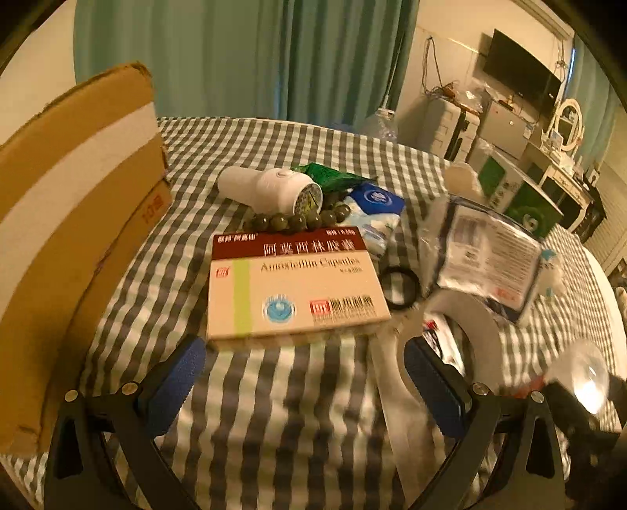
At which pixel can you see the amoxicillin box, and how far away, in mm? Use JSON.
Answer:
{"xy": [296, 285], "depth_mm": 136}

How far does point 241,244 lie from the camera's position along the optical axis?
148 mm

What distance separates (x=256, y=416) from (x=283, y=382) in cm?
2.7

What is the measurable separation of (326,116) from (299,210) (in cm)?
181.1

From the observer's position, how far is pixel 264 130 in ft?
0.972

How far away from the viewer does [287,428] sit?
0.367 ft

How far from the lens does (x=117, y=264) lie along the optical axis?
5.53 inches

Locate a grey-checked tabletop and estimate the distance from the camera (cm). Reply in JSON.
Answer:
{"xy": [274, 412], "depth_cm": 11.9}

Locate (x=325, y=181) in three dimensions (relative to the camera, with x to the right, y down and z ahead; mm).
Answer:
(16, -72, 192)

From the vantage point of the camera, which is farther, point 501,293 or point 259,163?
point 259,163

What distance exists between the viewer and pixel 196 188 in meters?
0.224

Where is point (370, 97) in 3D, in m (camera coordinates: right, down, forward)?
(0.470, -1.239, 1.389)

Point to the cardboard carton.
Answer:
(75, 220)

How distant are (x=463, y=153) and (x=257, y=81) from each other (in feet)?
4.496

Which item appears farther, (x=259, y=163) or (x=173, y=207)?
(x=259, y=163)

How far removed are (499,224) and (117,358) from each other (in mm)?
293

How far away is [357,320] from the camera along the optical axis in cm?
12.7

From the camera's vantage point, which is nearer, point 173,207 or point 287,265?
point 287,265

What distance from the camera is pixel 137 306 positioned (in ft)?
0.482

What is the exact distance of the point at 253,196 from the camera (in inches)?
6.91
